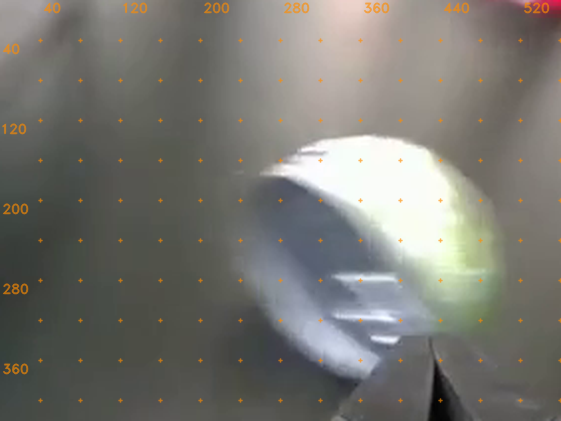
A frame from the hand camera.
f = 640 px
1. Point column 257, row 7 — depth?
381 millimetres
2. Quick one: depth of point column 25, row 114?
308 millimetres
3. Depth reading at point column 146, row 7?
363 millimetres
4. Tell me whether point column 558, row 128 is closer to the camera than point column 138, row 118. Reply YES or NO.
NO
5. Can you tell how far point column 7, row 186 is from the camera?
285 millimetres
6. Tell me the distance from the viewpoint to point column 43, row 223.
278 millimetres
